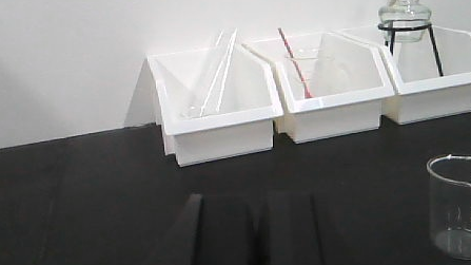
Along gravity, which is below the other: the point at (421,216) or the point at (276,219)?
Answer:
the point at (421,216)
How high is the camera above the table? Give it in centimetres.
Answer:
roughly 26.8 cm
